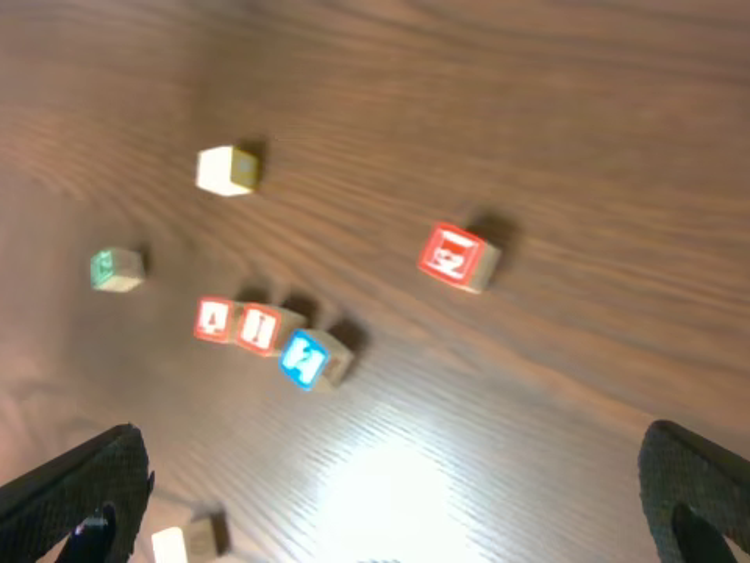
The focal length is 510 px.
State the distance between the gripper fingertips and the block at <458, 260>.
7.9 inches.
